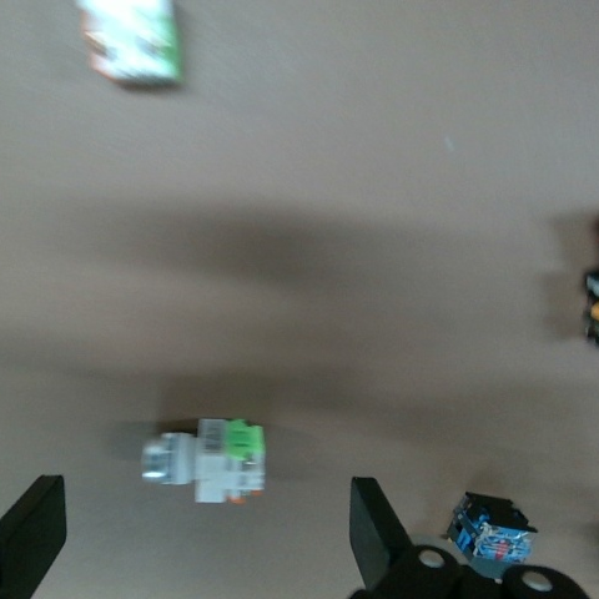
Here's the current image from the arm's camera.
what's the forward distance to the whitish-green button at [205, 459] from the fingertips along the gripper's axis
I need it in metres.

0.09

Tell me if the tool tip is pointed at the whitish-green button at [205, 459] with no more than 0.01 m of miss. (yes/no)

No.

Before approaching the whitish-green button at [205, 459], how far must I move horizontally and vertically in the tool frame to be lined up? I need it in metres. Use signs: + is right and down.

[-0.01, 0.03]

